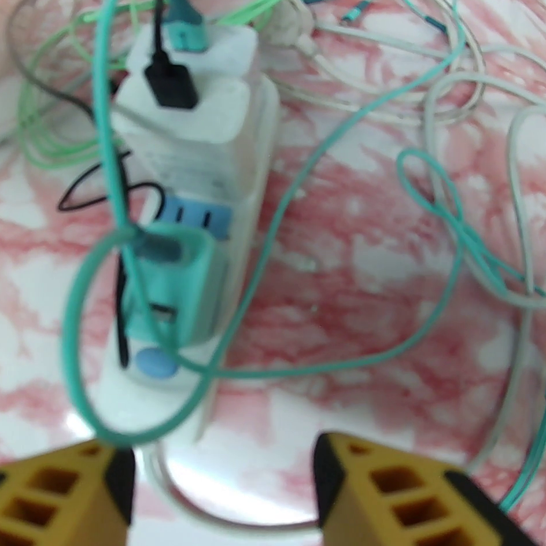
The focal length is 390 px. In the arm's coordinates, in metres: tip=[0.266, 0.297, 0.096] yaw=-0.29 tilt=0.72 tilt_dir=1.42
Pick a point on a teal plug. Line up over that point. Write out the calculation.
Teal plug: pixel (172, 288)
Spot straight below the gripper: (252, 410)
Offset right in the picture ≈ -0.021 m
Offset up in the picture ≈ 0.049 m
Picture right, in the arm's axes = (cos(yaw), sin(yaw)) = (cos(-0.29), sin(-0.29)) = (0.958, -0.286)
Picture up, in the arm's axes = (-sin(yaw), cos(yaw)) = (0.286, 0.958)
Move = offset right × picture right + offset up × picture up = -0.021 × (0.958, -0.286) + 0.049 × (0.286, 0.958) = (-0.006, 0.053) m
Goal = tip + move = (0.266, 0.297) + (-0.006, 0.053) = (0.260, 0.350) m
Length of the move = √((-0.006)² + 0.053²) = 0.053 m
Lined up before the move (within 0.02 m)? 0.053 ≥ 0.02, so no
